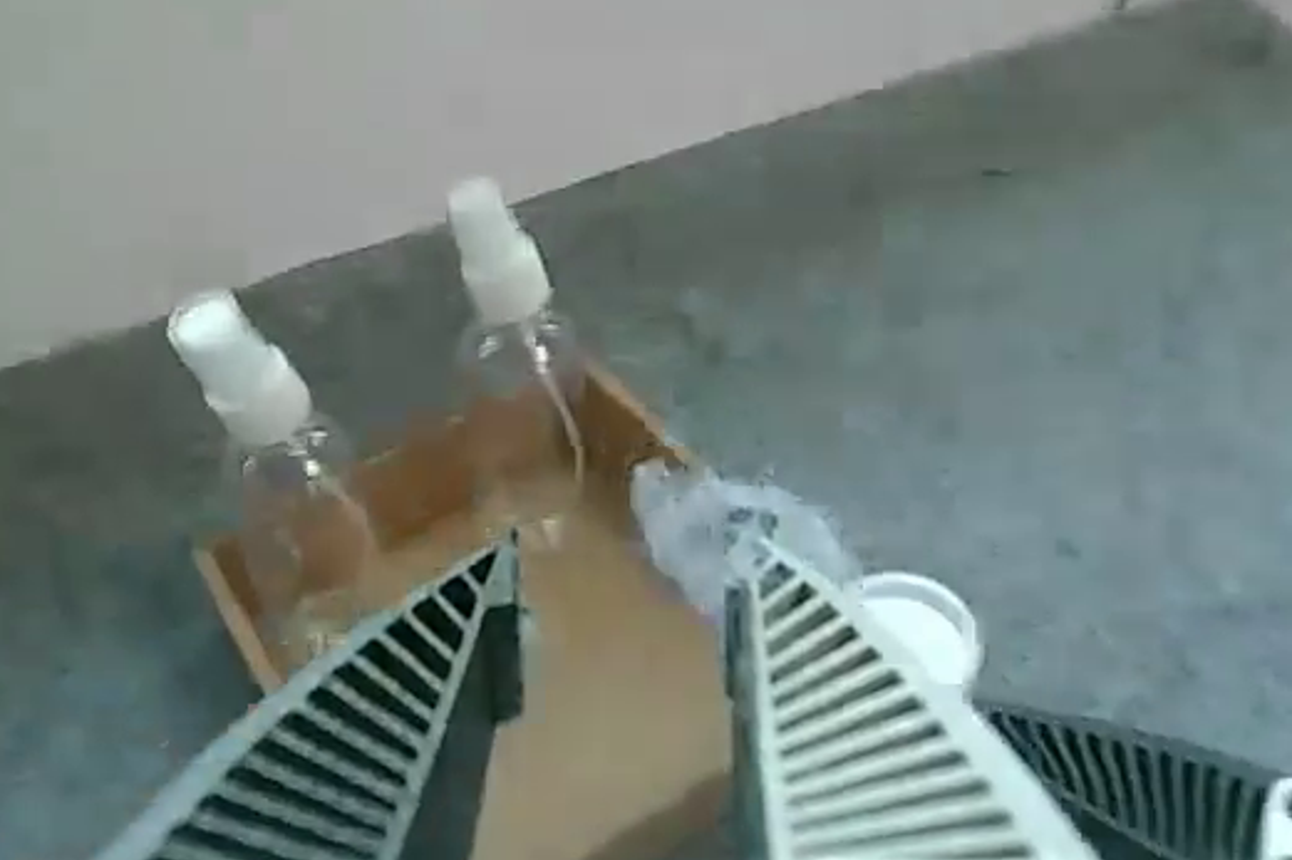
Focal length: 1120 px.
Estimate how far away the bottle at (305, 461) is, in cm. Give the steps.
True span ≈ 3.5 cm
Edge pixels: (234, 485), (350, 447)
Span in pixels = sqrt((350 - 234)^2 + (485 - 447)^2) = 122 px
Depth = focal length * true span / span in pixels = 1120 * 3.5 / 122 = 32.1 cm
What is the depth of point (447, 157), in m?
0.515
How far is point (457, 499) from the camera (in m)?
0.413
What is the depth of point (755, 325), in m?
0.484
